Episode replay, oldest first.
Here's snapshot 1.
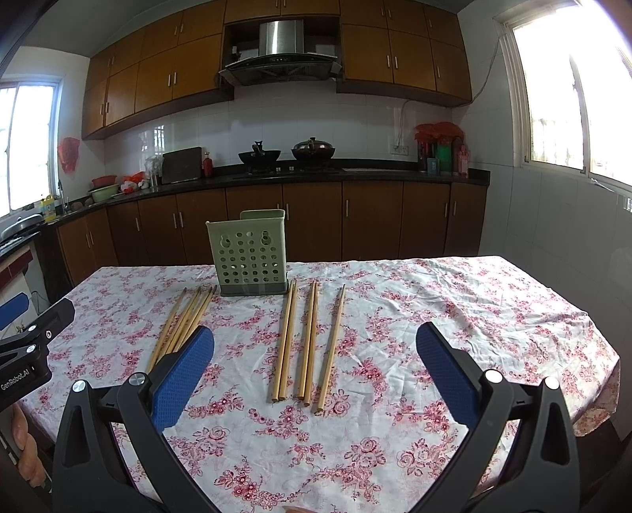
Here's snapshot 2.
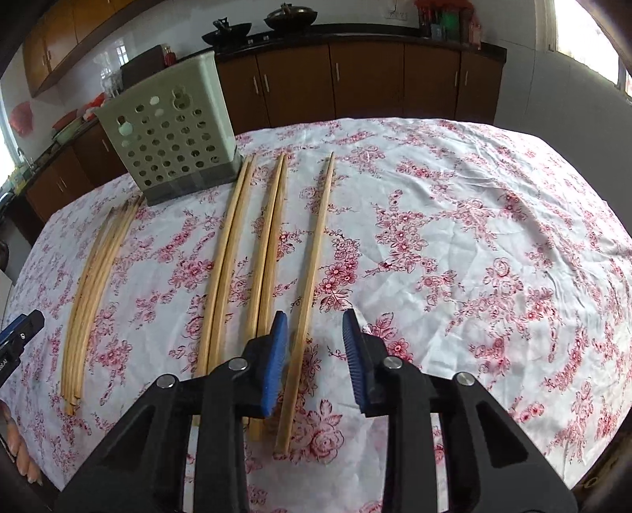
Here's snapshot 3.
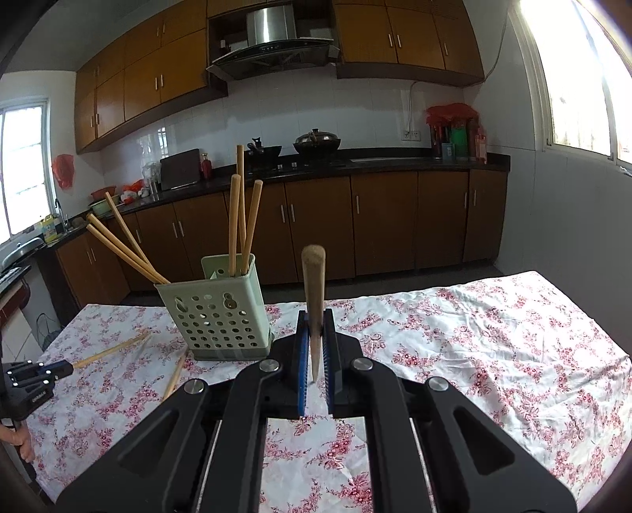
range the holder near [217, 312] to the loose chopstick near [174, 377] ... 14 centimeters.
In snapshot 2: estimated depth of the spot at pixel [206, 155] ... 22 centimeters.
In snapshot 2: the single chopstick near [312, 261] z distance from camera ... 16 centimeters.
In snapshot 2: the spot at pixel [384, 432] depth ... 10 centimeters.
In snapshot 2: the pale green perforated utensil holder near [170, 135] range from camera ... 19 centimeters.
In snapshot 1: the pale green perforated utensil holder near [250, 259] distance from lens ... 41 centimeters.
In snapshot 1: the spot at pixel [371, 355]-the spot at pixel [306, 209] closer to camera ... The spot at pixel [371, 355].
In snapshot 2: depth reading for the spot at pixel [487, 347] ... 11 centimeters.
